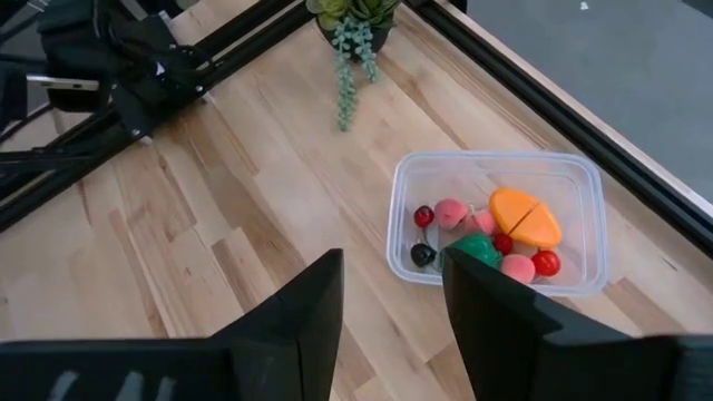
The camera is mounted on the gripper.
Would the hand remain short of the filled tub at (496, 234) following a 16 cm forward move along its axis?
Yes.
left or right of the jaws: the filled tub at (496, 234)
Right.
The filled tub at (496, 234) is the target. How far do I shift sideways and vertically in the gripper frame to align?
Right 12.2 cm, down 10.3 cm.
